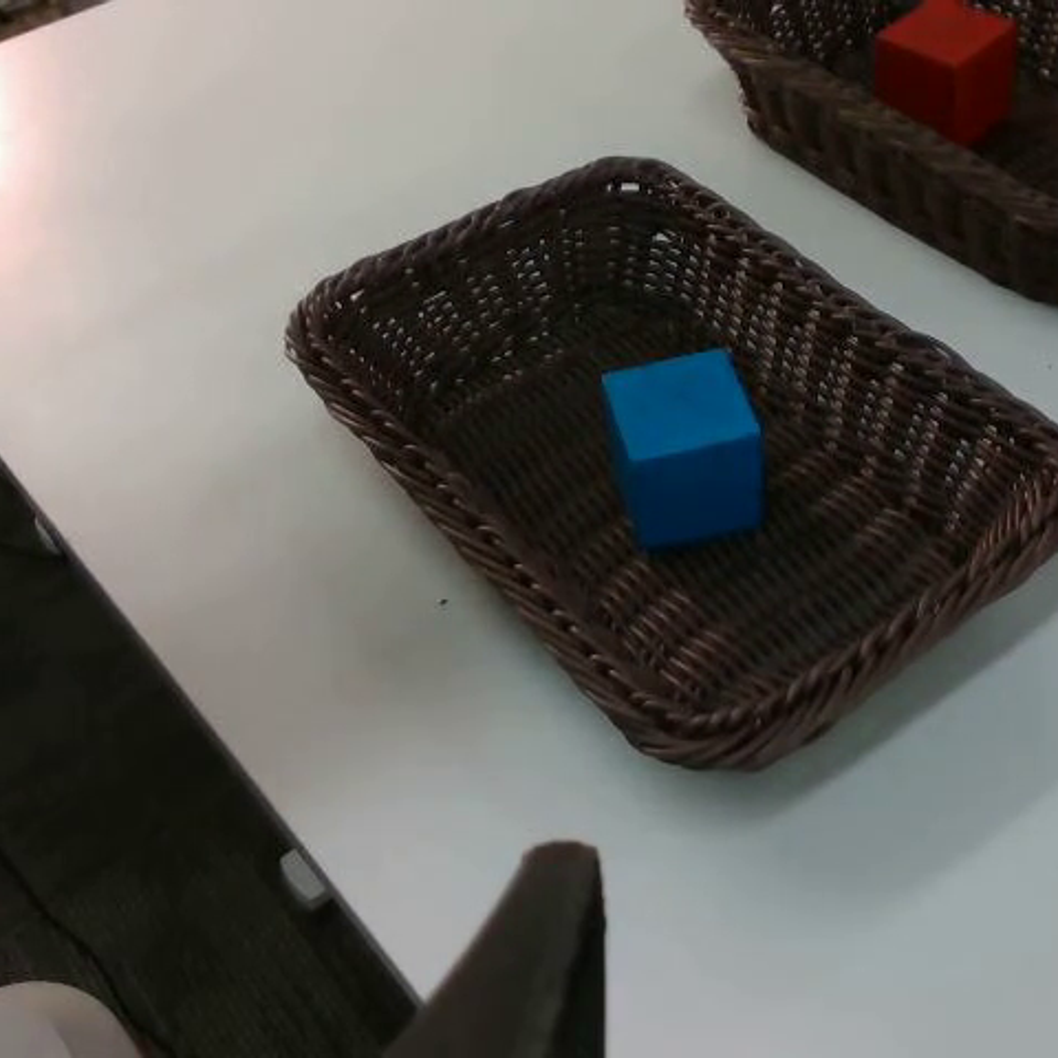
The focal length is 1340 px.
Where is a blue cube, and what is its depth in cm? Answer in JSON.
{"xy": [684, 448], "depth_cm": 47.5}
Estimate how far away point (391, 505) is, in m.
0.552
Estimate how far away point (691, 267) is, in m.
0.589
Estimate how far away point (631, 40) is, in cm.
80.5
